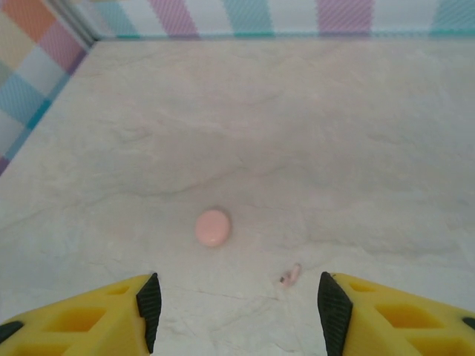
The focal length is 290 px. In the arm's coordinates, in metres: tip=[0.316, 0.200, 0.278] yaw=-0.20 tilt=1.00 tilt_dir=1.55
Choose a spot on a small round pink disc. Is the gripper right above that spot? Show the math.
Small round pink disc: at (213, 224)
Going straight down, the gripper lands at: (306, 327)
Gap right in the picture ≈ -0.104 m
Gap up in the picture ≈ 0.125 m
Picture right, in the arm's axes = (cos(yaw), sin(yaw)) = (cos(-0.20), sin(-0.20)) = (0.980, -0.199)
Picture up, in the arm's axes = (-sin(yaw), cos(yaw)) = (0.199, 0.980)
Move = gap right × picture right + gap up × picture up = -0.104 × (0.980, -0.199) + 0.125 × (0.199, 0.980) = (-0.077, 0.143) m
Target = tip + move = (0.316, 0.200) + (-0.077, 0.143) = (0.239, 0.343) m
Distance to move = √((-0.077)² + 0.143²) = 0.162 m
Lined up (within 0.02 m)? 0.162 ≥ 0.02, so no
